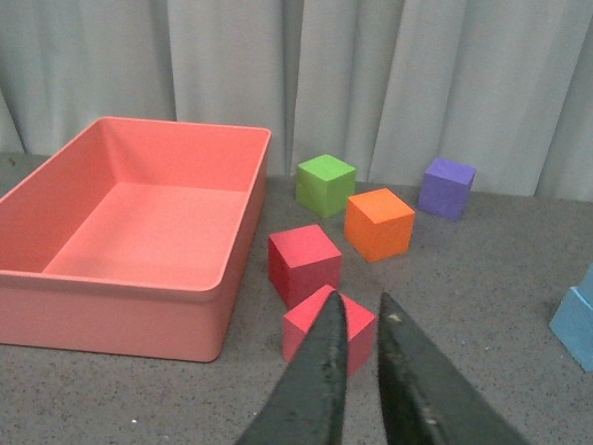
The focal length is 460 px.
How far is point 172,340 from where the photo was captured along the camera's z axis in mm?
406

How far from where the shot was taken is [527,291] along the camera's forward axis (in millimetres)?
525

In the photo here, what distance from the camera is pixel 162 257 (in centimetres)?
55.3

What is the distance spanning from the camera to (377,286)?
52.4 centimetres

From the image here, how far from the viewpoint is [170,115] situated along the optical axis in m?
0.73

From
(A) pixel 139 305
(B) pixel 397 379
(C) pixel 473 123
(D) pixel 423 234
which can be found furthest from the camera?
(C) pixel 473 123

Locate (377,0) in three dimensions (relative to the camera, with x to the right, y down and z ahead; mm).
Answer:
(109, -296, 605)

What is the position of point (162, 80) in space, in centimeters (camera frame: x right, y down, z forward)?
(-20.3, -21.5, 70.0)

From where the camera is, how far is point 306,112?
673 millimetres

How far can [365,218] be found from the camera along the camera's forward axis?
0.54m

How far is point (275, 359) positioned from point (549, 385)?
259 millimetres

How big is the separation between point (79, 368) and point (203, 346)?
0.382 feet

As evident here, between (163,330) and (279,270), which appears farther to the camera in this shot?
(279,270)

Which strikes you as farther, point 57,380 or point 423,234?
point 423,234

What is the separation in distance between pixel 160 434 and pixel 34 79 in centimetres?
60.5

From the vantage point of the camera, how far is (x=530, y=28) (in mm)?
582

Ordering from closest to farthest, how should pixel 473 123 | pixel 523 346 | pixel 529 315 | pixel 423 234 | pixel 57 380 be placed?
pixel 57 380 → pixel 523 346 → pixel 529 315 → pixel 423 234 → pixel 473 123

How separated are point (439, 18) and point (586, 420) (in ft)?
1.58

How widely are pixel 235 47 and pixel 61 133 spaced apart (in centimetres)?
33.8

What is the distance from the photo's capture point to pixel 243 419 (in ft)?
1.25

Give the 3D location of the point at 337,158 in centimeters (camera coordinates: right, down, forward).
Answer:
(6.5, -10.0, 71.8)

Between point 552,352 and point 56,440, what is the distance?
457 millimetres

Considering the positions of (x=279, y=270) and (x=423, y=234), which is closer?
(x=279, y=270)
